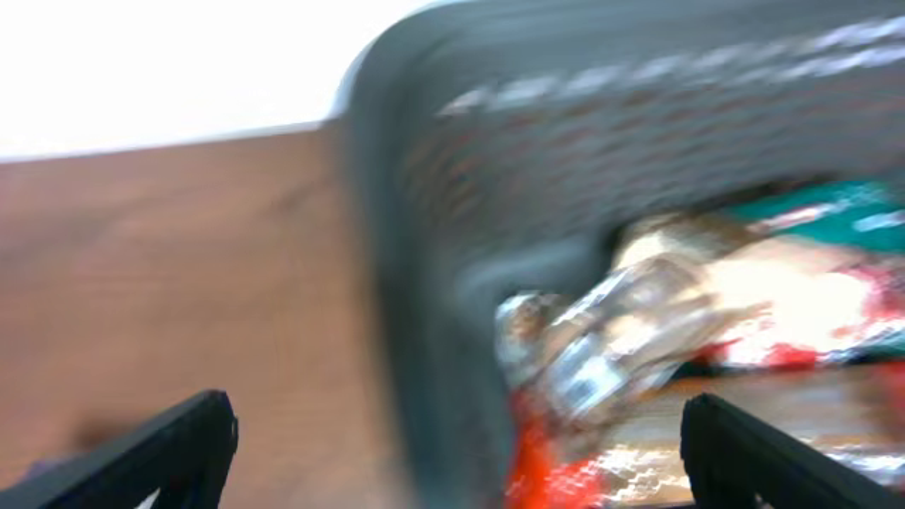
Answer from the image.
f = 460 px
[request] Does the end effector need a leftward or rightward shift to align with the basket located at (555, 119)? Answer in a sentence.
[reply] Compared with the jaws, the basket located at (555, 119) is off to the right.
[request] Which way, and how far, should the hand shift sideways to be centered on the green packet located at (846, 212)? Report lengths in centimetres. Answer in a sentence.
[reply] Laterally, the green packet located at (846, 212) lies away from the gripper tips by 30 centimetres right.
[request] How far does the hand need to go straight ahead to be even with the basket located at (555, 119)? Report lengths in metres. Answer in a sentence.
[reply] Along the gripper's pointing direction, the basket located at (555, 119) lies ahead of the fingertips by 0.21 metres.
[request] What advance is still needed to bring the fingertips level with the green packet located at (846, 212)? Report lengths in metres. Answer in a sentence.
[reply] Ignoring sideways offset, the green packet located at (846, 212) is ahead of the fingertips along the gripper's axis by 0.26 metres.
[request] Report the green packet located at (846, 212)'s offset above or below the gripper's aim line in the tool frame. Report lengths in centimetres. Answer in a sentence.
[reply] In the tool frame, the vertical correction needed to align with the green packet located at (846, 212) is 5 centimetres down.
